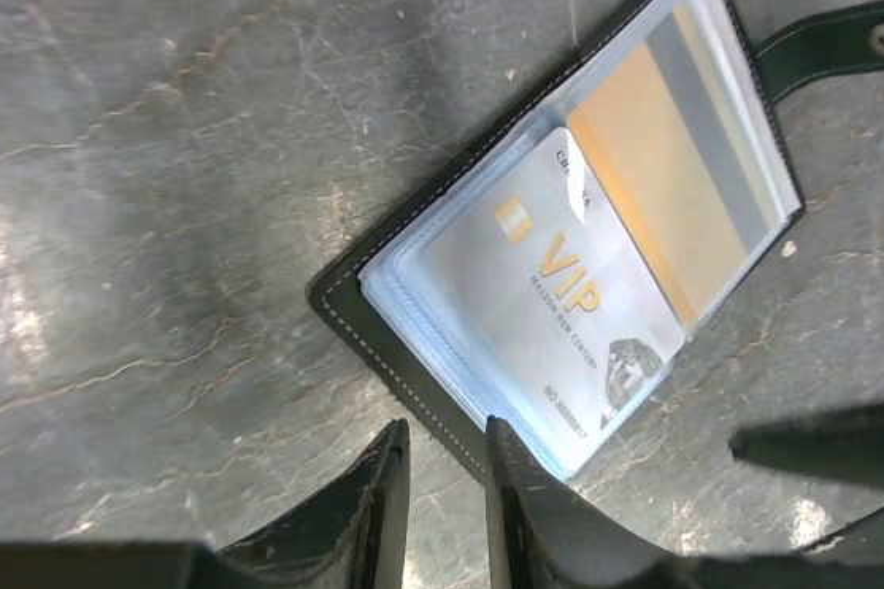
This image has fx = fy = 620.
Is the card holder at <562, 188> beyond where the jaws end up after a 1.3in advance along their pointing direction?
Yep
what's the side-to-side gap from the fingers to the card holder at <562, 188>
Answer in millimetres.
Right: 33mm
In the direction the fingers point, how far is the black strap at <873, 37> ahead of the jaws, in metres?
0.105m
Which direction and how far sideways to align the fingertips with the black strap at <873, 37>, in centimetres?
Right: 12.5cm
